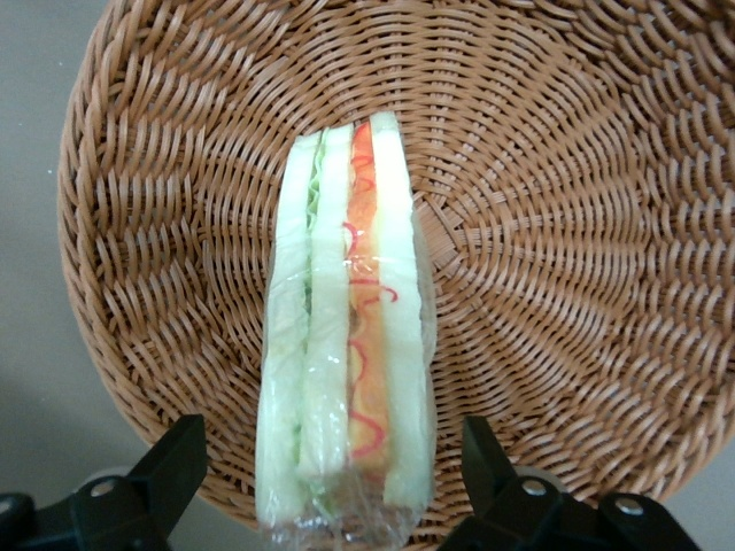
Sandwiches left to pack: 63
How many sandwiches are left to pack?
There are 63 sandwiches left to pack.
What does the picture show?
A plastic-wrapped sandwich with a sausage-like filling and red sauce lies in a round brown woven basket, with two black gripper fingers at the bottom edge.
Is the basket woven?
Yes, it's woven.
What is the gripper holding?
The gripper isn't holding anything; its fingers are open.
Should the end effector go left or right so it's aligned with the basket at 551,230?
right
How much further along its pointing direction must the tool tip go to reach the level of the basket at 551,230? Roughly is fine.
roughly 6 cm
